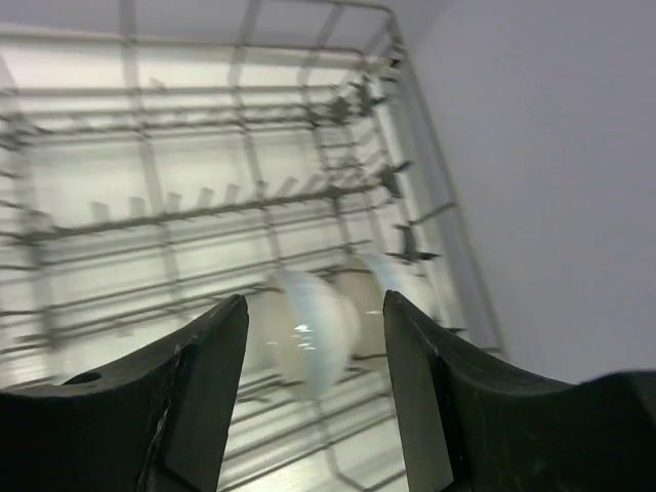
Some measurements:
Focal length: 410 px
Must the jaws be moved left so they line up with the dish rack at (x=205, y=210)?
yes

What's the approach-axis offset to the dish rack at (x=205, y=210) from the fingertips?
about 0.239 meters

